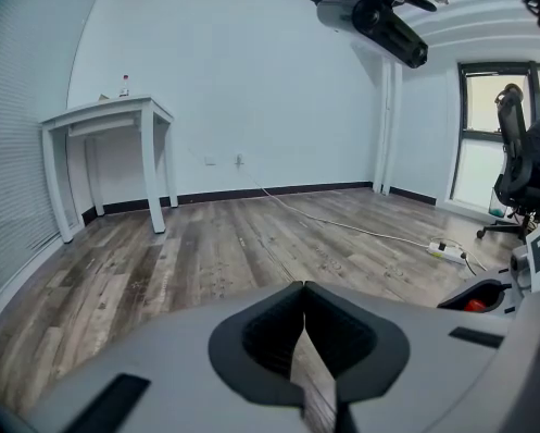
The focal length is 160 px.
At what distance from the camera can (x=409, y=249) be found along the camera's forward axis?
0.681 m

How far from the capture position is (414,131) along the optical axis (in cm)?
134.3

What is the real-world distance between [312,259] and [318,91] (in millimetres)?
1773

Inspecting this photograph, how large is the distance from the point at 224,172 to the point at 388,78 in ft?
7.693

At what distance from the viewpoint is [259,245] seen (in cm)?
81.9

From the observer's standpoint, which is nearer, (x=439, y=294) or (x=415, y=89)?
(x=439, y=294)

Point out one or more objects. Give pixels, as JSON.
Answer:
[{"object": "white desk", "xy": [108, 116]}, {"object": "black office chair", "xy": [526, 164]}]

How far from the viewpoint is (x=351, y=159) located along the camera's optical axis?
6.323ft

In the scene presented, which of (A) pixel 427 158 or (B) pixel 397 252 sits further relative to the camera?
(A) pixel 427 158

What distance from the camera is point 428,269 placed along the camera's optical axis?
0.518 meters

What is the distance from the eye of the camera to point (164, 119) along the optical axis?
0.973 metres

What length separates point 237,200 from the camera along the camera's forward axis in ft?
5.111

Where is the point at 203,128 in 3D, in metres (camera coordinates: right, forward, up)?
(-0.600, 1.298, 0.740)

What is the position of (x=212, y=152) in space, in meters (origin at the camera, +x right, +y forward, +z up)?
(-0.530, 1.402, 0.557)

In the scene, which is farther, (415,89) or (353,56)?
(353,56)

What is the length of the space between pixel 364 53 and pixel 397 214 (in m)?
2.274

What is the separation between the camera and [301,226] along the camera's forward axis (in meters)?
1.008

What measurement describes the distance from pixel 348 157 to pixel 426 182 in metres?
1.045
